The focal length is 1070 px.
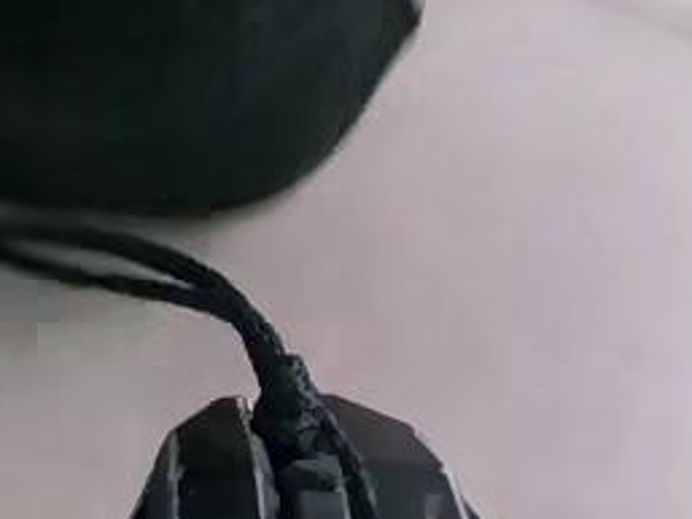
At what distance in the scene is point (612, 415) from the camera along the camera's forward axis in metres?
0.166

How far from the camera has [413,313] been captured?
0.180m

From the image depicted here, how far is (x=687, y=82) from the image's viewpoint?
0.236m

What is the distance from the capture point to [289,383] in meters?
0.090

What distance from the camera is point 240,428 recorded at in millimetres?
85

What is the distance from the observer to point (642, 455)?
16.0 cm

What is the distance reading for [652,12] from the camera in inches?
10.08

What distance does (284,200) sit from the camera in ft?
0.646

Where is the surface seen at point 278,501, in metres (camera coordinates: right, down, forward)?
(-0.005, 0.017, 0.075)

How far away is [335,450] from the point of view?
0.081m
